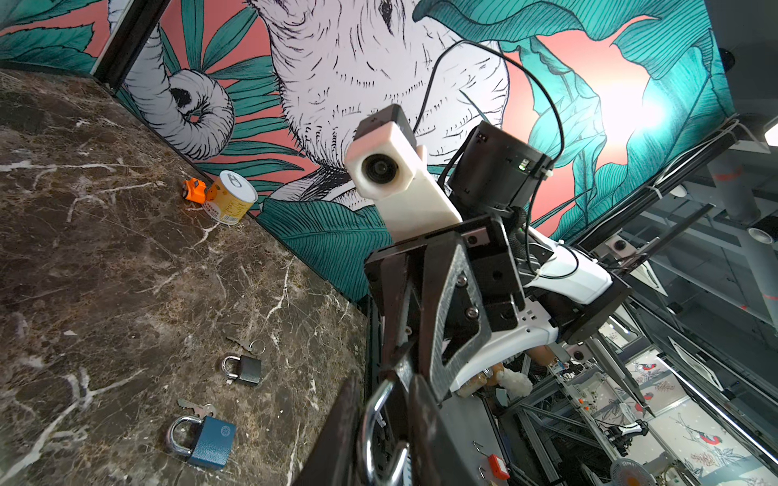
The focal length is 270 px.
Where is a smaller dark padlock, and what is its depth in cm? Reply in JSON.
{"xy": [249, 365], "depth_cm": 35.9}
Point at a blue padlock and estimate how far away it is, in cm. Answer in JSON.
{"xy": [209, 452], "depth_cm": 26.7}
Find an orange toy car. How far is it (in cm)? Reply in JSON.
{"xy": [193, 186], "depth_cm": 48.1}
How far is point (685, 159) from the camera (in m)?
0.653
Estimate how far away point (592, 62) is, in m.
0.571
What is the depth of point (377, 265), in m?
0.191
